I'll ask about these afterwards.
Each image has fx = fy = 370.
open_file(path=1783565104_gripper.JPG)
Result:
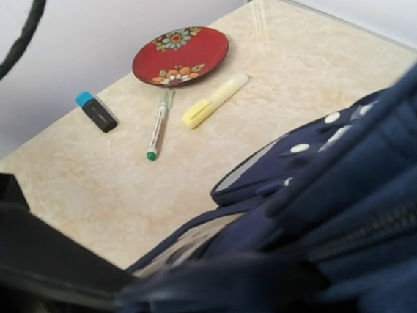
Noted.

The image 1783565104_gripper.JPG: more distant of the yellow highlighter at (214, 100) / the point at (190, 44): point at (190, 44)
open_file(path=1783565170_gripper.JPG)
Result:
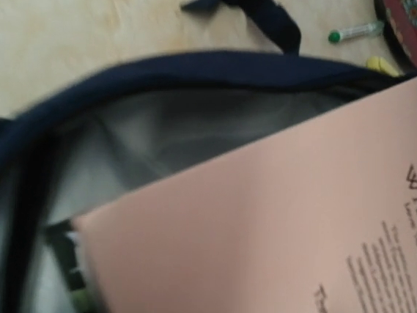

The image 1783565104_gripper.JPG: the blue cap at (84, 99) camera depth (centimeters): 57
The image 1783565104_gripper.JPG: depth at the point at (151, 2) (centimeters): 63
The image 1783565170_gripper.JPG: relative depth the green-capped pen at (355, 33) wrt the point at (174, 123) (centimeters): 17
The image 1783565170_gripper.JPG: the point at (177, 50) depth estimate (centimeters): 24
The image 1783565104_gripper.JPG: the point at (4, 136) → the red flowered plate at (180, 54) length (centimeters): 33
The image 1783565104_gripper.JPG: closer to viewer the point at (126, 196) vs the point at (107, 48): point at (126, 196)
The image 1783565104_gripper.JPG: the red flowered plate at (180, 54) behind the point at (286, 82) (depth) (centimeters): 9
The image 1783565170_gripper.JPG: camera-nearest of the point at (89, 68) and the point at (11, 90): point at (11, 90)
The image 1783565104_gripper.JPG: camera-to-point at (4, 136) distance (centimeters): 58
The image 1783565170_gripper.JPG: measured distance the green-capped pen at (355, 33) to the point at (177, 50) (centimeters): 23
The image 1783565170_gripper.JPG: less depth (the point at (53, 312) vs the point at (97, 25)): point at (53, 312)
